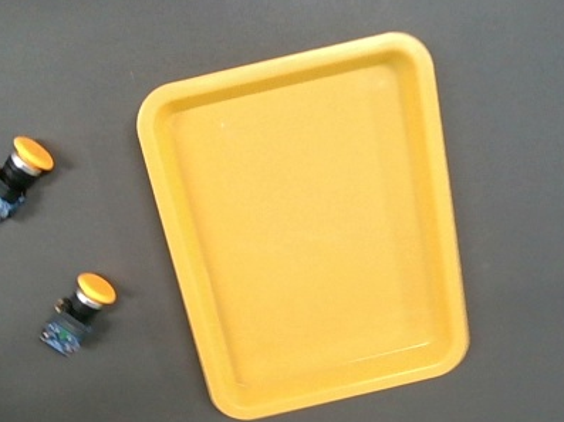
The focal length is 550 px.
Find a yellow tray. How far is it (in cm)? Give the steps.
Pixel: (299, 179)
Endpoints: (276, 58), (353, 393)
Span in the image = sqrt((353 - 276)^2 + (393 - 58)^2) = 344 px
Real span: about 33.0 cm
Distance from the camera = focal length * real span / span in the image = 550 * 33.0 / 344 = 52.8 cm
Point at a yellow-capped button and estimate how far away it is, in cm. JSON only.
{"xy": [27, 148], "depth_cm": 48.5}
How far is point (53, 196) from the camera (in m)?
0.52
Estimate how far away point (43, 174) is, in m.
0.51
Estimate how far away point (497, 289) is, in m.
0.57
